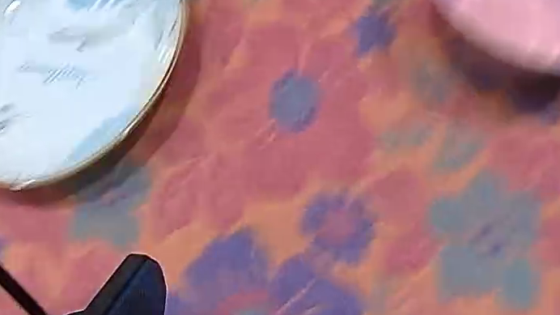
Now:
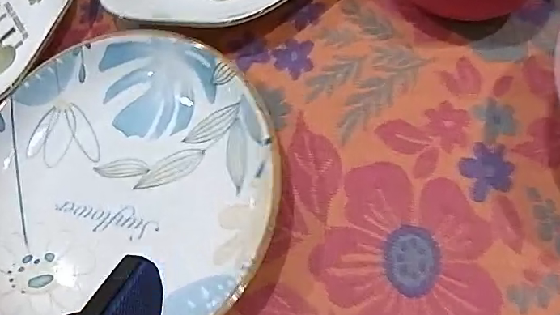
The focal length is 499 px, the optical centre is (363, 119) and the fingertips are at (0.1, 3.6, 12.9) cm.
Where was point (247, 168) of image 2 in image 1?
[164, 27]
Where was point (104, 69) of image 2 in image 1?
out of view
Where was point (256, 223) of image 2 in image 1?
[166, 65]
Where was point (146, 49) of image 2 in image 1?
out of view
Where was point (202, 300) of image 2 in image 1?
[117, 127]
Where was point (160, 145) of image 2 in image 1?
[102, 14]
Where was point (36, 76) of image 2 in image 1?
out of view
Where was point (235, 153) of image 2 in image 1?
[158, 17]
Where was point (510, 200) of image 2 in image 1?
[390, 58]
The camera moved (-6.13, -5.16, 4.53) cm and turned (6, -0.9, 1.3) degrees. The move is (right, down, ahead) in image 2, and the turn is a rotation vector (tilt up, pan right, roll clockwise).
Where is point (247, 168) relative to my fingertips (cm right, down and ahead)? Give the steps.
Same point in image 1: (164, 27)
Lens distortion: too large to triangulate
Depth by eye: about 26.1 cm
Right of the camera = (x - centre x) * depth / focal length = (247 - 363) * 26.1 / 499 = -6.1 cm
Down from the camera = (y - centre y) * depth / focal length = (168 - 119) * 26.1 / 499 = 2.6 cm
Offset = (right, down, depth) - fingertips = (-6.1, 2.6, 26.1) - (0.1, 3.6, 12.9) = (-6.2, -1.0, 13.2) cm
Is that point where the fingertips would close? no
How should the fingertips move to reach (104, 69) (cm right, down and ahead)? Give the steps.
Same point in image 1: out of view, so can't triangulate
Depth by eye: about 28.7 cm
Right of the camera: about -16.5 cm
Down from the camera: about -3.2 cm
Offset = (right, down, depth) - fingertips = (-16.5, -3.2, 28.7) - (0.1, 3.6, 12.9) = (-16.6, -6.8, 15.8) cm
Is that point where the fingertips would close? no
